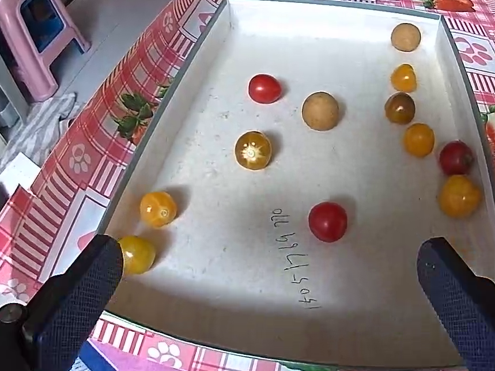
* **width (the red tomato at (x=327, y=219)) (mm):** 20
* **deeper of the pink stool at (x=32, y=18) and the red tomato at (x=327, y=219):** pink stool
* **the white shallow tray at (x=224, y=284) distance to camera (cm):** 18
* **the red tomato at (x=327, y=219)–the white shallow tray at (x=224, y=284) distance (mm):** 64
